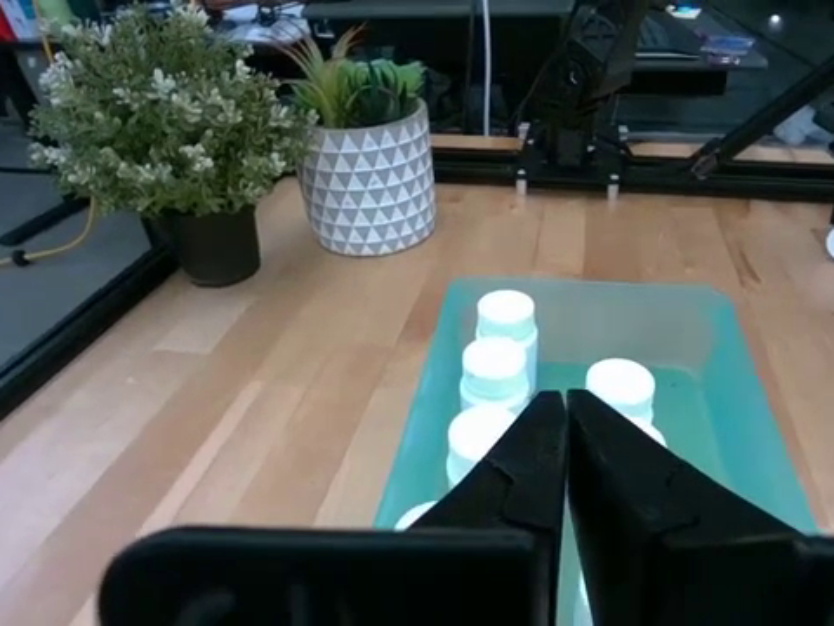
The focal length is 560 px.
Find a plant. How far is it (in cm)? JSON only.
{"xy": [167, 129], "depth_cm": 39.0}
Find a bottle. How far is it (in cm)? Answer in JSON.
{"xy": [496, 381], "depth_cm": 31.2}
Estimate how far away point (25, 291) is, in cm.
217.2
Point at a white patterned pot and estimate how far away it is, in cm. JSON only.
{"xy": [369, 181], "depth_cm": 51.0}
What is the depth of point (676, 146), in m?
0.768
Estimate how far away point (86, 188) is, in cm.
39.8
